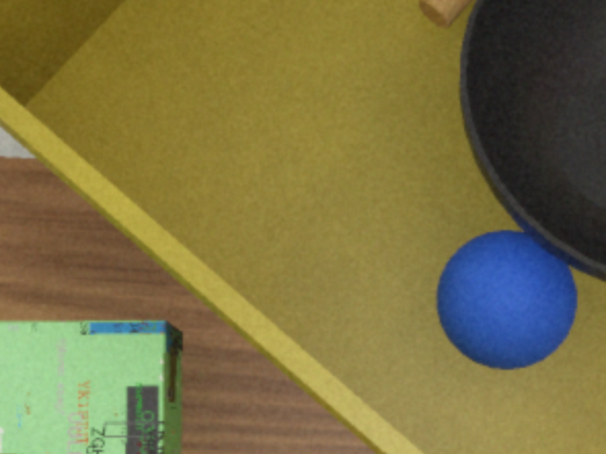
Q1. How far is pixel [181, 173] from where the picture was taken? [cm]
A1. 56.8

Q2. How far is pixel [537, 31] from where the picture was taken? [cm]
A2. 55.4

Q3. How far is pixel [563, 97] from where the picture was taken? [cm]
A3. 56.2

